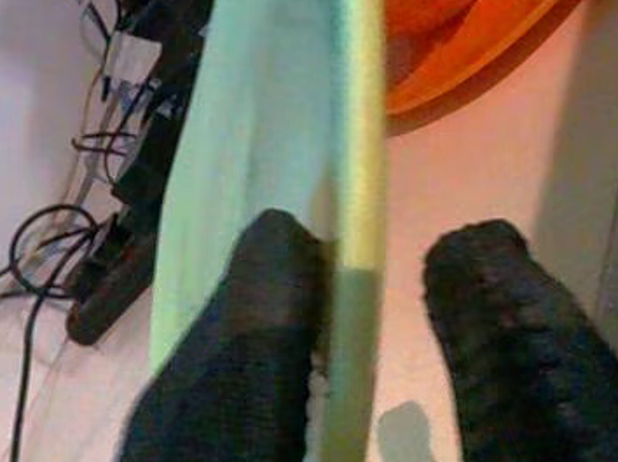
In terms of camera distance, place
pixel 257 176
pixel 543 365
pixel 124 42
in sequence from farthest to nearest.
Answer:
pixel 124 42
pixel 257 176
pixel 543 365

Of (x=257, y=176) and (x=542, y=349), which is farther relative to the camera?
(x=257, y=176)

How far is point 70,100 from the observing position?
0.746 meters

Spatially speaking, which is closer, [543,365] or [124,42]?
[543,365]

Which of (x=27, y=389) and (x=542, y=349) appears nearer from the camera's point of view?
(x=542, y=349)

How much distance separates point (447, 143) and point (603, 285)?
0.120 m

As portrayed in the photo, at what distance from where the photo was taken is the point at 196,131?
212 millimetres

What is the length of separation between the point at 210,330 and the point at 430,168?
0.232 m

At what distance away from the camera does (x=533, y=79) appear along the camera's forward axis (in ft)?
0.880

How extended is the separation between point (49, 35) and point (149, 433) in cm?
76.4

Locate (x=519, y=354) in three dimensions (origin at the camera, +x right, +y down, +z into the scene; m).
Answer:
(0.021, 0.013, 0.071)

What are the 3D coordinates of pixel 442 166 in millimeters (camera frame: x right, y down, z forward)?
(55, -27, 288)

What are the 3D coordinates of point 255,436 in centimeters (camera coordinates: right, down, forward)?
(-0.5, 1.8, 6.3)

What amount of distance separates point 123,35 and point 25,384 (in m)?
0.339

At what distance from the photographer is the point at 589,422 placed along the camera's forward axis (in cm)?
6.3

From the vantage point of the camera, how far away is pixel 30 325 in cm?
67.7

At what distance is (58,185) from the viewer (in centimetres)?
72.5

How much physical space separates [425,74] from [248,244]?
26.4 centimetres

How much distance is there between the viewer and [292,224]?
0.291 ft

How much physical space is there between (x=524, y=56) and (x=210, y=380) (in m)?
0.248

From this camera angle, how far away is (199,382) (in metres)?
0.067

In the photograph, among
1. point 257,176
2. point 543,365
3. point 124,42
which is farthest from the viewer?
point 124,42

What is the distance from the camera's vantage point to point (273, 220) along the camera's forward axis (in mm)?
89
